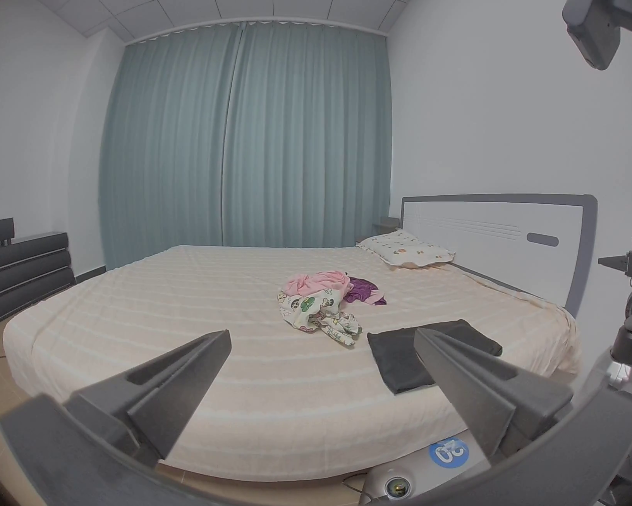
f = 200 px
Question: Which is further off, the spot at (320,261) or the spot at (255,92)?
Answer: the spot at (255,92)

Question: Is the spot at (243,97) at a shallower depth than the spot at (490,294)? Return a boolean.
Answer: false

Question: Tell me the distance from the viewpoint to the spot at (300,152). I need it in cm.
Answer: 177 centimeters

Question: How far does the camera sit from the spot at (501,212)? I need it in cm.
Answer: 75 centimeters

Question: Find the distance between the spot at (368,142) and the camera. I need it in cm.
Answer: 185 centimeters

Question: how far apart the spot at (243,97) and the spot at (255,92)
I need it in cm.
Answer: 13 centimeters

